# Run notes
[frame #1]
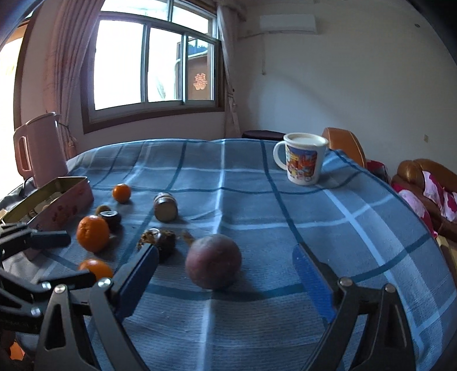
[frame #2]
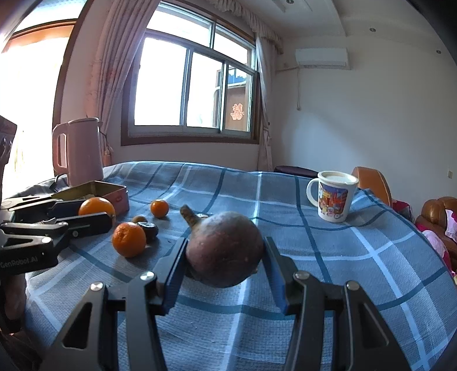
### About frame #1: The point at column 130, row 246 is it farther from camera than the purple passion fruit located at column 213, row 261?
Yes

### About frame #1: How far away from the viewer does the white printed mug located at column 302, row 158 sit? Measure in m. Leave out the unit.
0.330

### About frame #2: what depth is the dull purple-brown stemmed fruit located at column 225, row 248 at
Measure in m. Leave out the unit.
0.088

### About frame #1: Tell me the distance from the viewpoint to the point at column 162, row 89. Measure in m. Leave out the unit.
1.545

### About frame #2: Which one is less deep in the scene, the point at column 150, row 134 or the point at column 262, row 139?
point at column 150, row 134

